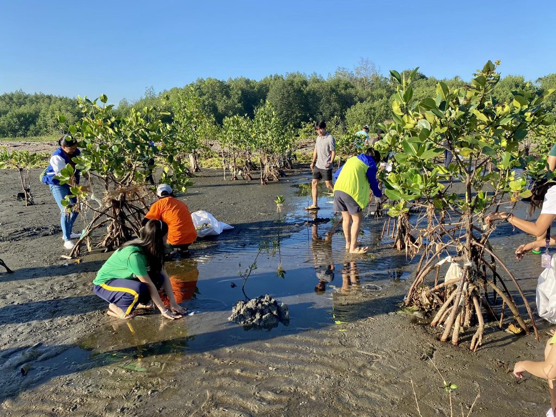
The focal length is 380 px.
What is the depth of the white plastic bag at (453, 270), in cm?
368.8
